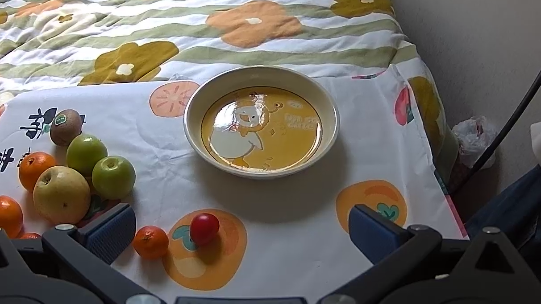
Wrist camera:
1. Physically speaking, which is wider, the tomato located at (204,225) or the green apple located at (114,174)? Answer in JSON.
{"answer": "green apple"}
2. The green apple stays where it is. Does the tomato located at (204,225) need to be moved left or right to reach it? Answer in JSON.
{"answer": "left"}
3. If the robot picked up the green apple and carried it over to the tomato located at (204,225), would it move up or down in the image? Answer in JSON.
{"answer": "down"}
